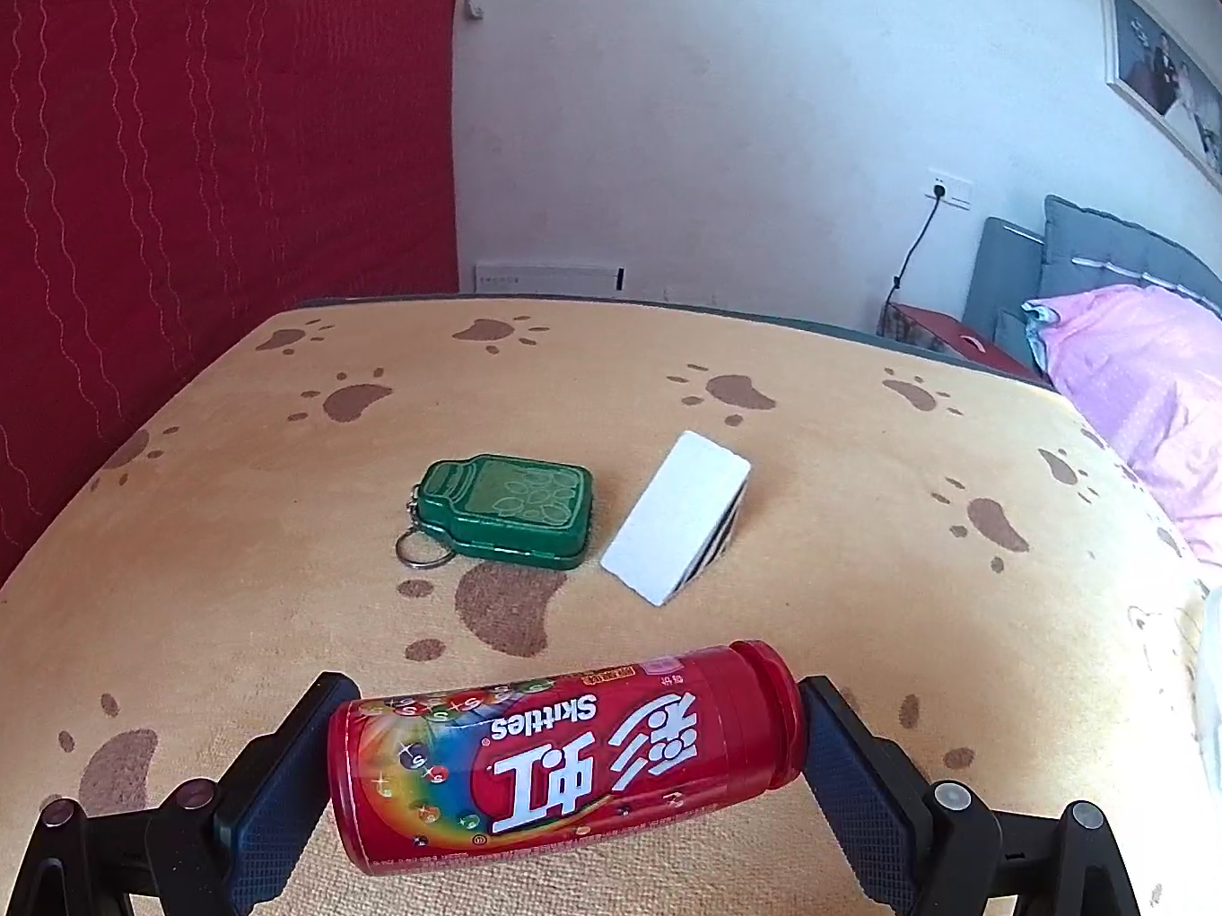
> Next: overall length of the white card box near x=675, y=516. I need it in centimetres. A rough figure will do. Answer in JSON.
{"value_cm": 6}
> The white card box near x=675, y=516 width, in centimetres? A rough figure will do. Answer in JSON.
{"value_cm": 3}
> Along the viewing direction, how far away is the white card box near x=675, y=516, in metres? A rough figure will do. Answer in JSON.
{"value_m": 0.19}
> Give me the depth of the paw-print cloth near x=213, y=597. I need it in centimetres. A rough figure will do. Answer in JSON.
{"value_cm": 18}
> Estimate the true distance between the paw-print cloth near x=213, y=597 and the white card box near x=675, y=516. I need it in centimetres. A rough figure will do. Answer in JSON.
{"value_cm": 18}
